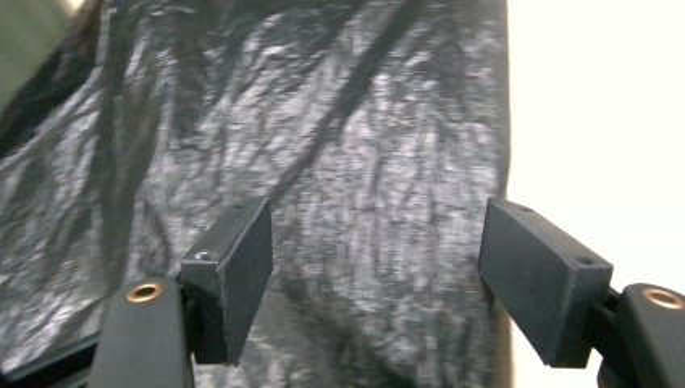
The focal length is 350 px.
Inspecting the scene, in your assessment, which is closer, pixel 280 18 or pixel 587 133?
pixel 587 133

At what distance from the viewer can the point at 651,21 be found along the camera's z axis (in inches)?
7.02

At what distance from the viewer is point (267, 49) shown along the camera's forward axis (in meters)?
0.18

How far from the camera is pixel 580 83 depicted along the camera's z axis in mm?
161

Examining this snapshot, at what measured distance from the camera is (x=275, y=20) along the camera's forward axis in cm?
19.4

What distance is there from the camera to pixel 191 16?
0.20m

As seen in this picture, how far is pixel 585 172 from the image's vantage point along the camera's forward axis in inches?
5.47

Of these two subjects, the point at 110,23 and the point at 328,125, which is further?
the point at 110,23

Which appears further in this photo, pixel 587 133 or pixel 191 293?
pixel 587 133

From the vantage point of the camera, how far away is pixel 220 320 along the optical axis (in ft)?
0.23

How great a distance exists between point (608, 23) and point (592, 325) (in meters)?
0.18

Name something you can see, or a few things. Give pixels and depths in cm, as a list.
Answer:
- bag (364, 146): 15.4 cm

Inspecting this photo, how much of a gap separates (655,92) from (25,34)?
32.3cm

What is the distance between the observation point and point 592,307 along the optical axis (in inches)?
2.64

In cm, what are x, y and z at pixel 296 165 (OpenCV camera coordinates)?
(-2.0, -1.2, 15.2)

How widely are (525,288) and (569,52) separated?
145 millimetres

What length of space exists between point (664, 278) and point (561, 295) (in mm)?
82

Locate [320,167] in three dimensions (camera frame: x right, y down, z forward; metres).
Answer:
(-0.009, -0.011, 0.151)
